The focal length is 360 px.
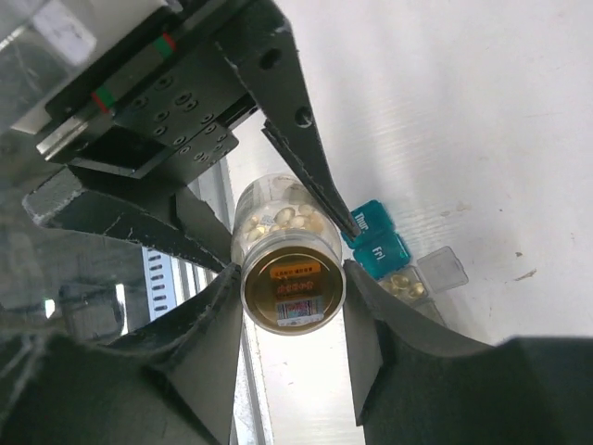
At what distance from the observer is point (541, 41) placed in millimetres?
276

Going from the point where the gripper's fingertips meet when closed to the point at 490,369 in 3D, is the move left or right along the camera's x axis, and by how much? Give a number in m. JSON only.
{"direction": "right", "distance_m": 0.023}

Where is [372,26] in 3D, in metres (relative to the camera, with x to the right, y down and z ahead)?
(0.068, -0.181, 0.327)

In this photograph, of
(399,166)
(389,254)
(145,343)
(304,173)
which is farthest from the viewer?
(399,166)

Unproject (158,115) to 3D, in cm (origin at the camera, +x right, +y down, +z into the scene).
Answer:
(-4.7, -3.7, 12.2)

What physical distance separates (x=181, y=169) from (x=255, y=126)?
7.84 inches

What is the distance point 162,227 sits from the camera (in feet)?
0.467

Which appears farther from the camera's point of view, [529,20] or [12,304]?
[12,304]

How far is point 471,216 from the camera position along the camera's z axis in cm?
28.3

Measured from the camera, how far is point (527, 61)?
10.94 inches

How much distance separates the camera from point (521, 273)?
267 mm

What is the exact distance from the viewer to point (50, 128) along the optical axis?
4.45 inches

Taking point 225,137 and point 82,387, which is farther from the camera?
point 225,137

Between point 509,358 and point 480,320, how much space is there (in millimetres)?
271

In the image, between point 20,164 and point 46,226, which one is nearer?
point 46,226

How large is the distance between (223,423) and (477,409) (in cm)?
7.7

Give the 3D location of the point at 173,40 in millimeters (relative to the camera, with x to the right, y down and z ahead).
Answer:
(-36, -54, 105)

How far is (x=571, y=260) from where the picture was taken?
0.256 m

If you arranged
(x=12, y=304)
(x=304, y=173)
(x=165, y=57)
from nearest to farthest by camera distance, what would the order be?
(x=165, y=57)
(x=304, y=173)
(x=12, y=304)

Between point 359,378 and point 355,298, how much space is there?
0.023 metres

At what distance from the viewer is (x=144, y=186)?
0.480ft

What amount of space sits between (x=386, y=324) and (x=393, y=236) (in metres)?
0.206

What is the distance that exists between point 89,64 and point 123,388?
3.73 inches

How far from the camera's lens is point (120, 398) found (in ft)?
0.159

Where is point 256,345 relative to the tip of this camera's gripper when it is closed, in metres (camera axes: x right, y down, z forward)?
(-0.038, 0.096, 0.192)

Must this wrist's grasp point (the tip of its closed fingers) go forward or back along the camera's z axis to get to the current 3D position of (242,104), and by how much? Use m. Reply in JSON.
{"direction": "forward", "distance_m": 0.027}

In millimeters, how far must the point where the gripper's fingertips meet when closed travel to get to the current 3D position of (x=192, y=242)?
45
